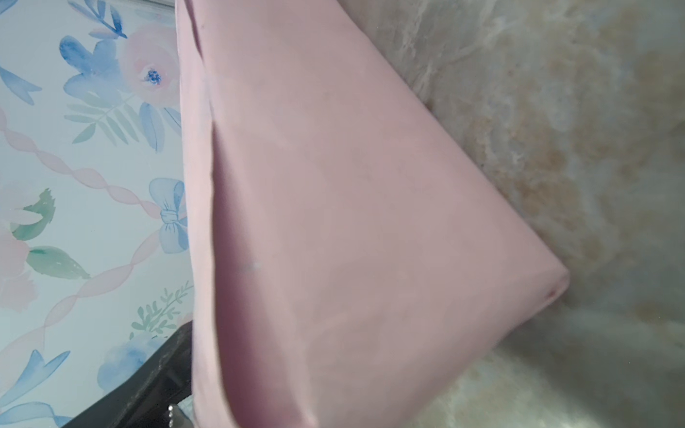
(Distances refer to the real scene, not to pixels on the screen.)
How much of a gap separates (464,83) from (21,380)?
79.3 centimetres

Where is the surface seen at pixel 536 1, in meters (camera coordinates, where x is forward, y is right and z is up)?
(0.091, 0.053, 0.054)

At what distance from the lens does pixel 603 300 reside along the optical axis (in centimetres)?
7.7

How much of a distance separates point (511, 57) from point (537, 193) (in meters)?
0.039

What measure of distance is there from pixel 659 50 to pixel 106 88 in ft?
2.542

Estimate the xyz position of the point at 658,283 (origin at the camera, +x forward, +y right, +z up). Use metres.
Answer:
(0.067, 0.069, -0.014)

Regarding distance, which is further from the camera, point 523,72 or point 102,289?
point 102,289

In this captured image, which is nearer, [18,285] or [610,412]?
[610,412]

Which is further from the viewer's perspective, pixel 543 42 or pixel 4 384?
pixel 4 384

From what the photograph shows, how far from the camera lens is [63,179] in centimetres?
59.9

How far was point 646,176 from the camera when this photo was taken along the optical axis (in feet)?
0.228

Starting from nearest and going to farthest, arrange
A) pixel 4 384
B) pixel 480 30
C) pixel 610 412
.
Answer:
pixel 610 412
pixel 480 30
pixel 4 384

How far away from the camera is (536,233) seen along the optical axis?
0.091m

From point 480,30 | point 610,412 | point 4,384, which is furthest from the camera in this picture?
point 4,384

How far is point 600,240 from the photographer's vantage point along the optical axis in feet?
0.253

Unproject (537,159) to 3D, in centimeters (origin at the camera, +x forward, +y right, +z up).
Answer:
(9.1, 5.5, 1.4)

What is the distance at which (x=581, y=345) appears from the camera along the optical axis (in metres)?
0.081

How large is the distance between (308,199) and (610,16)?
8.1 cm

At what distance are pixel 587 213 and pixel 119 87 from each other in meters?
0.769

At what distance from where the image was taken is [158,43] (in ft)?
2.217

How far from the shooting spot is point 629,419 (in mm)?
72

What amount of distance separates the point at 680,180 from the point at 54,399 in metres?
0.833

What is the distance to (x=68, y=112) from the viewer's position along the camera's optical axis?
23.92 inches
